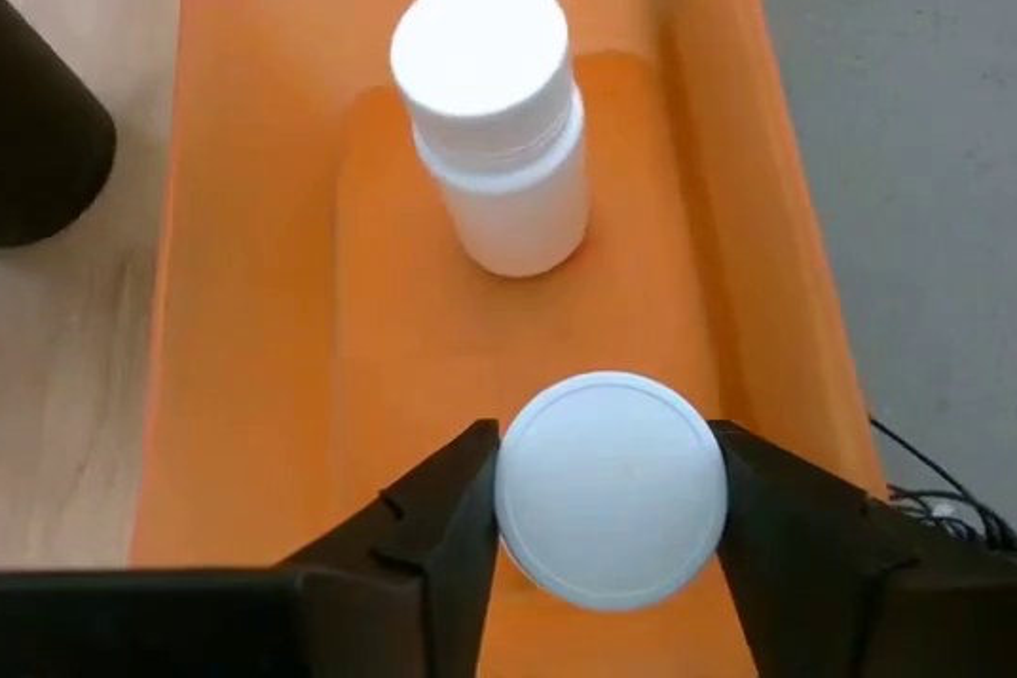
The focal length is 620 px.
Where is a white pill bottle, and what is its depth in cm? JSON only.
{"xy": [480, 50], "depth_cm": 12.2}
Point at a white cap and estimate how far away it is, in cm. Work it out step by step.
Location: (610, 475)
Opposite edges: (610, 373), (610, 610)
Span in pixels = 610 − 373 = 237 px
True span ≈ 3.5 cm
Distance from the camera = focal length × true span ÷ span in pixels = 620 × 3.5 ÷ 237 = 9.2 cm
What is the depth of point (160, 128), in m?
0.212
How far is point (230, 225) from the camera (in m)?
0.145
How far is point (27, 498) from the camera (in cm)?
17.9
